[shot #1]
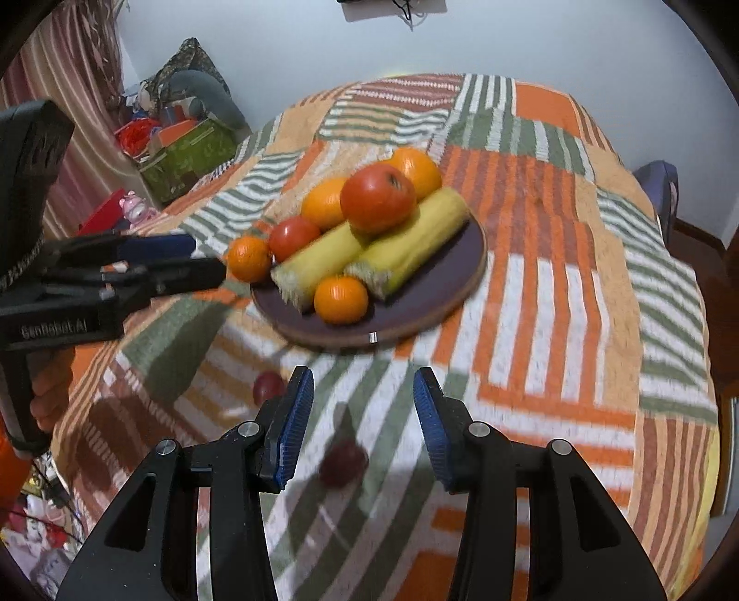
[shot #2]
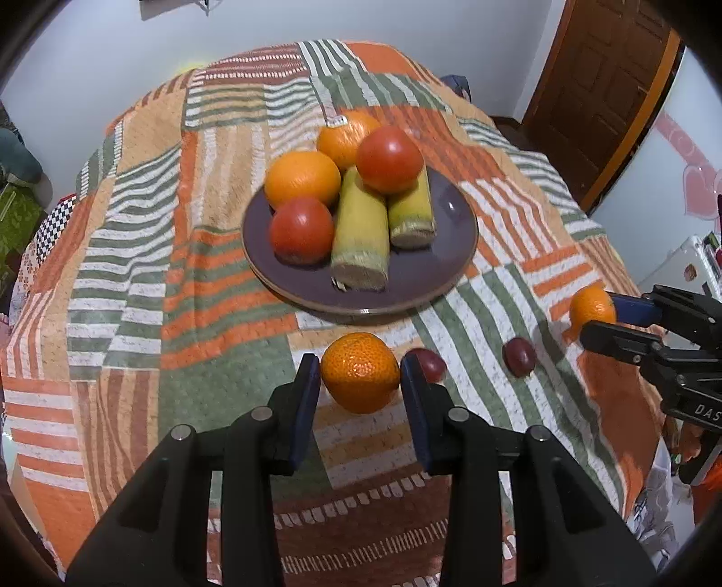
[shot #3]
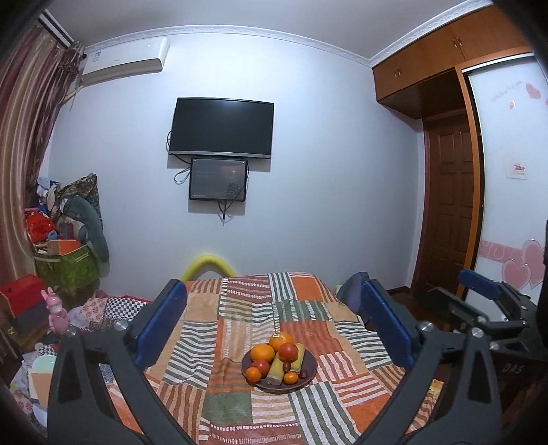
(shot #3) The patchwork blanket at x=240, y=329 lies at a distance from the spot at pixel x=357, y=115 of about 187.4 centimeters.
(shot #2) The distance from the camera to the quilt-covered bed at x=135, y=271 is 18.9 centimeters.
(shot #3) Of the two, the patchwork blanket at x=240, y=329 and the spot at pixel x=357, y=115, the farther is the spot at pixel x=357, y=115.
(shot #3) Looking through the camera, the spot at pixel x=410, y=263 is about 202.4 centimeters away.
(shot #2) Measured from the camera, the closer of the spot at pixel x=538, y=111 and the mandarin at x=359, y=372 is the mandarin at x=359, y=372.
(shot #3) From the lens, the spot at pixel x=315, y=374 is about 41.4 centimeters away.
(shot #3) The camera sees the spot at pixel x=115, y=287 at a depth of 131.7 centimeters.
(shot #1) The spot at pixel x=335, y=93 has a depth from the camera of 42.3 centimeters.
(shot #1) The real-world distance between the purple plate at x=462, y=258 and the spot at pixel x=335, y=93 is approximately 44.6 centimeters.
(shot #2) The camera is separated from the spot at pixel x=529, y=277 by 20.9 centimeters.
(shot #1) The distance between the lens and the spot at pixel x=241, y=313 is 22.2 centimeters.
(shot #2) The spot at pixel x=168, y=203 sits 24.1 centimeters from the camera.
